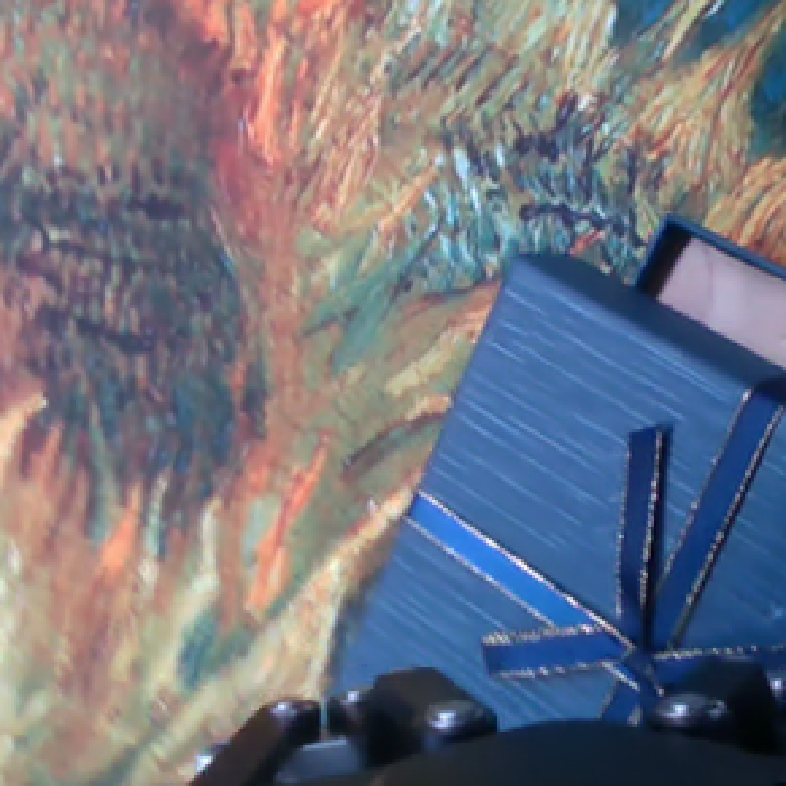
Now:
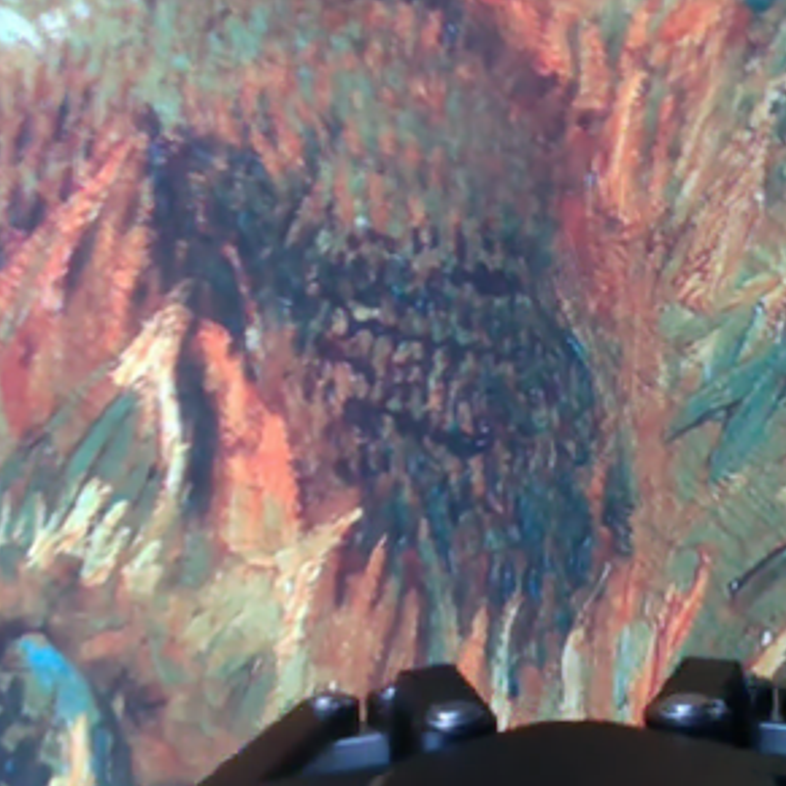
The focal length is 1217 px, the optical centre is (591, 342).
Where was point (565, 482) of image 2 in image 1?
[214, 376]
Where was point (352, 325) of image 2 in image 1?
[46, 245]
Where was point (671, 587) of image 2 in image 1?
[295, 464]
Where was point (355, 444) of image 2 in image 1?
[44, 344]
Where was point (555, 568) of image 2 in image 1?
[202, 448]
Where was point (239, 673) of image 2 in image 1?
out of view
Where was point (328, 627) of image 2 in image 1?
[14, 498]
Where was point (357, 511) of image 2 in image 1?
[42, 400]
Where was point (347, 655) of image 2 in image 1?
[28, 521]
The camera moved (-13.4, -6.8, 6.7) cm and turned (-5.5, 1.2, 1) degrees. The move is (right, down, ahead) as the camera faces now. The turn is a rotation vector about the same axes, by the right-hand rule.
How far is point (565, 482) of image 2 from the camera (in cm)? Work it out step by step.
Same point in image 1: (214, 376)
Lens distortion: small
With the camera's turn undone = (214, 376) rotated by (5.5, -1.2, -1) degrees = (185, 266)
Disparity in x = 185 - 565 = -380 px
Pixels from centre = 185 - 591 = -406 px
Depth = (focal length · move right - pixels from centre · move ahead) / disparity = (1217 · (-13.4) - (-406) · 6.7) / (-380) = (-16307.8 - (-2720.2)) / (-380) = -13587.6 / (-380) = 35.8 cm
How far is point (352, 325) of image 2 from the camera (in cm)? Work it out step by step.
Same point in image 1: (46, 245)
Lens distortion: small
With the camera's turn undone = (46, 245) rotated by (5.5, -1.2, -1) degrees = (6, 135)
Disparity in x = 6 - 352 = -346 px
Pixels from centre = 6 - 591 = -585 px
Depth = (focal length · move right - pixels from centre · move ahead) / disparity = (1217 · (-13.4) - (-585) · 6.7) / (-346) = (-16307.8 - (-3919.5)) / (-346) = -12388.3 / (-346) = 35.8 cm
